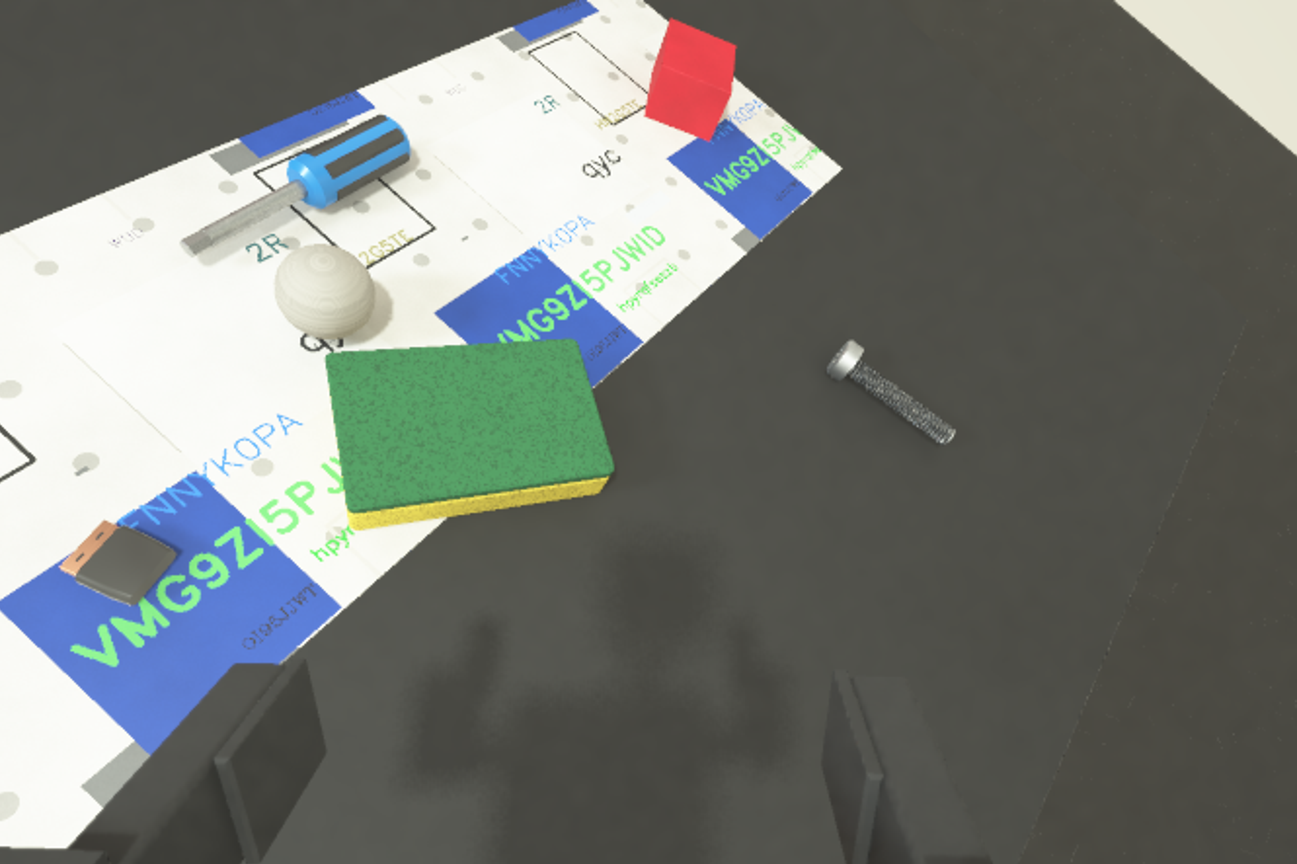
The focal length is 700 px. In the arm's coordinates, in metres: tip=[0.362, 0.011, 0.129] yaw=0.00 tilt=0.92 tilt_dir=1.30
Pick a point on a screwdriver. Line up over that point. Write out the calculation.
Screwdriver: pixel (318, 178)
Spot straight below the gripper: (469, 771)
Offset right in the image: about -0.105 m
Offset up in the image: about 0.246 m
Image right, in the arm's axes = (cos(yaw), sin(yaw)) = (cos(0.00), sin(0.00)) = (1.000, 0.000)
Image up, in the arm's axes = (-sin(yaw), cos(yaw)) = (0.000, 1.000)
Move = offset right * image right + offset up * image up = -0.105 * (1.000, 0.000) + 0.246 * (0.000, 1.000) = (-0.105, 0.246) m
New position = tip + move = (0.362, 0.011) + (-0.105, 0.246) = (0.257, 0.257) m
Length of the move = sqrt((-0.105)^2 + 0.246^2) = 0.267 m
Lined up before moving (within 0.02 m)? 0.267 >= 0.02, so no
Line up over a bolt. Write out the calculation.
Bolt: pixel (888, 392)
Spot straight below the gripper: (469, 771)
Offset right in the image: about 0.201 m
Offset up in the image: about 0.205 m
Image right, in the arm's axes = (cos(yaw), sin(yaw)) = (cos(0.00), sin(0.00)) = (1.000, 0.000)
Image up, in the arm's axes = (-sin(yaw), cos(yaw)) = (0.000, 1.000)
Move = offset right * image right + offset up * image up = 0.201 * (1.000, 0.000) + 0.205 * (0.000, 1.000) = (0.201, 0.205) m
New position = tip + move = (0.362, 0.011) + (0.201, 0.205) = (0.563, 0.216) m
Length of the move = sqrt(0.201^2 + 0.205^2) = 0.287 m
Lined up before moving (within 0.02 m)? 0.287 >= 0.02, so no
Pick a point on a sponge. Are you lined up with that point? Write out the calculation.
Sponge: pixel (463, 430)
Spot straight below the gripper: (469, 771)
Offset right in the image: about -0.023 m
Offset up in the image: about 0.128 m
Image right, in the arm's axes = (cos(yaw), sin(yaw)) = (cos(0.00), sin(0.00)) = (1.000, 0.000)
Image up, in the arm's axes = (-sin(yaw), cos(yaw)) = (0.000, 1.000)
Move = offset right * image right + offset up * image up = -0.023 * (1.000, 0.000) + 0.128 * (0.000, 1.000) = (-0.023, 0.128) m
New position = tip + move = (0.362, 0.011) + (-0.023, 0.128) = (0.339, 0.139) m
Length of the move = sqrt((-0.023)^2 + 0.128^2) = 0.130 m
Lined up (within 0.02 m)? 0.130 >= 0.02, so no
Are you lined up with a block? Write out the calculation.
Block: pixel (691, 80)
Spot straight below the gripper: (469, 771)
Offset right in the image: about 0.074 m
Offset up in the image: about 0.390 m
Image right, in the arm's axes = (cos(yaw), sin(yaw)) = (cos(0.00), sin(0.00)) = (1.000, 0.000)
Image up, in the arm's axes = (-sin(yaw), cos(yaw)) = (0.000, 1.000)
Move = offset right * image right + offset up * image up = 0.074 * (1.000, 0.000) + 0.390 * (0.000, 1.000) = (0.074, 0.390) m
New position = tip + move = (0.362, 0.011) + (0.074, 0.390) = (0.436, 0.401) m
Length of the move = sqrt(0.074^2 + 0.390^2) = 0.397 m
Lined up (within 0.02 m)? 0.397 >= 0.02, so no
